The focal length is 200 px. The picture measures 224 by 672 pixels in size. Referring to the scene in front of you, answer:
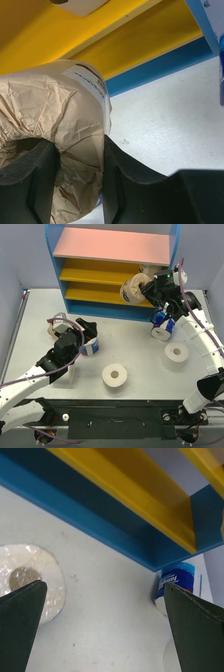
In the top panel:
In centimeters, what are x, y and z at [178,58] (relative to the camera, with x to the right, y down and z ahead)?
(13.2, -10.7, 43.1)

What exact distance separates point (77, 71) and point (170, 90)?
0.343 m

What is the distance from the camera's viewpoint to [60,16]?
9.35 inches

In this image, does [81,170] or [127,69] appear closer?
[81,170]

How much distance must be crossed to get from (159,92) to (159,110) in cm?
4.0

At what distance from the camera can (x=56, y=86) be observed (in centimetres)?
10.7

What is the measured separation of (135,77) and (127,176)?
1.385 ft

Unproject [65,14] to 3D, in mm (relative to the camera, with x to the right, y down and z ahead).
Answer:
(-54, -114, 231)

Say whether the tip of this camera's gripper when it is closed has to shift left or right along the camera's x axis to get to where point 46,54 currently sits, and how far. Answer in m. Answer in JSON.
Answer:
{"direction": "left", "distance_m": 0.058}

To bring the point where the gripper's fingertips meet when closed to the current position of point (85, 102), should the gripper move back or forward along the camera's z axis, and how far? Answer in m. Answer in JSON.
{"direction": "back", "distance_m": 0.036}

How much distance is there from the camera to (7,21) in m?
0.299

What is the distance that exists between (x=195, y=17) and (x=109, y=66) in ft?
0.510

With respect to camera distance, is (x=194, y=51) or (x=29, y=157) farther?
(x=194, y=51)

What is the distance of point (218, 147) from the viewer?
403mm

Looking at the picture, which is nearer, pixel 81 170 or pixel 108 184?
pixel 108 184

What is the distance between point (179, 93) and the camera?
438 millimetres

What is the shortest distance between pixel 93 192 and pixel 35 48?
0.216 m

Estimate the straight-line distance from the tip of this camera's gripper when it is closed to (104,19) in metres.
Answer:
0.127

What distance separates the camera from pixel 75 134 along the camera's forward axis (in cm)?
11.1

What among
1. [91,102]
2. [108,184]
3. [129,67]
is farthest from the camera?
[129,67]

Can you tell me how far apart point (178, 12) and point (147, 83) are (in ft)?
0.626

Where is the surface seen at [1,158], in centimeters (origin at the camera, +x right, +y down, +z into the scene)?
(-7.0, 2.9, 11.9)

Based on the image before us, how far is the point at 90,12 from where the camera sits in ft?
0.695

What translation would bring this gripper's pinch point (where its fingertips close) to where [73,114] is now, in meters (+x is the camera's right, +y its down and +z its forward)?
(0.004, -0.017, -0.038)

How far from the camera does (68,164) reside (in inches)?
4.58

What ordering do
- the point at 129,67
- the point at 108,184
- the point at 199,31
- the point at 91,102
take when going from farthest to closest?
the point at 129,67
the point at 199,31
the point at 91,102
the point at 108,184

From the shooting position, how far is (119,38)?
347 mm
